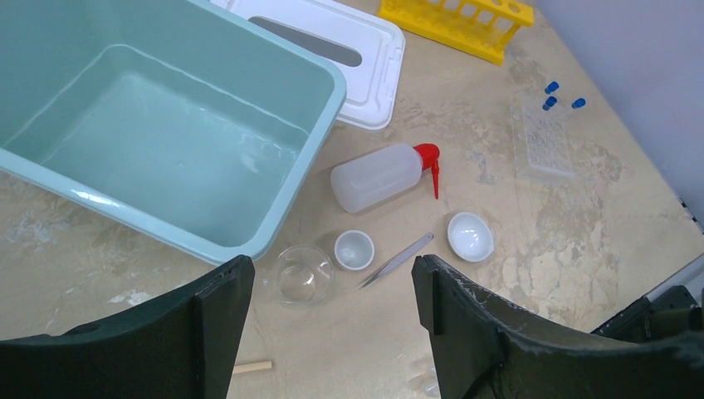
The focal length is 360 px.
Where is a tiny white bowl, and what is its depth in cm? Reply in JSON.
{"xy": [470, 237], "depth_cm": 46.3}
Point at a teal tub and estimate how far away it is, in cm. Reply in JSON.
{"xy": [169, 108], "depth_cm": 43.3}
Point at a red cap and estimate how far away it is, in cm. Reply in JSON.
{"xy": [428, 151], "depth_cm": 46.3}
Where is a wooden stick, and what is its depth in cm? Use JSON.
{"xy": [257, 366], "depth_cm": 34.8}
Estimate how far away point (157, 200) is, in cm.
38.9
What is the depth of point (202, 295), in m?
0.097
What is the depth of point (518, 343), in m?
0.064
